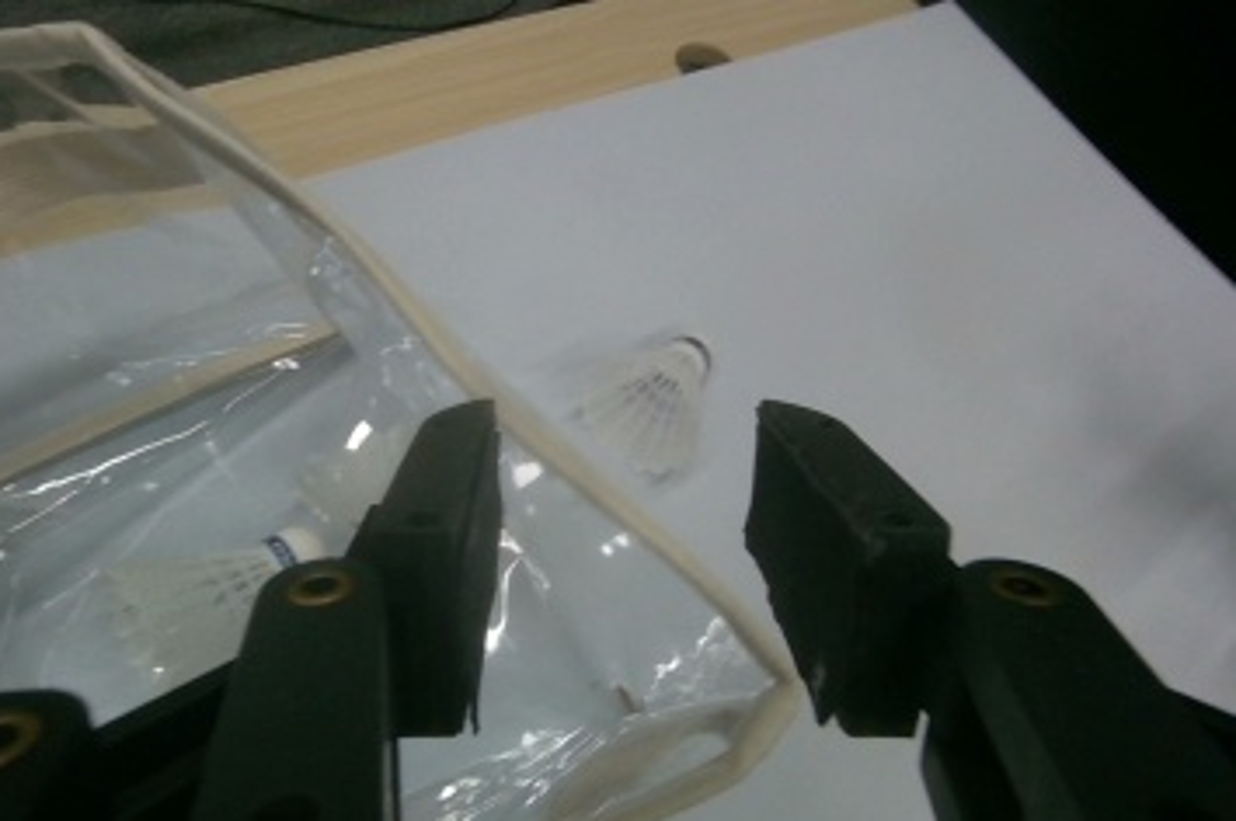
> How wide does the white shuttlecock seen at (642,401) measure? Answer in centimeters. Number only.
5.5
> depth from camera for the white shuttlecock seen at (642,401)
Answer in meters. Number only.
0.396
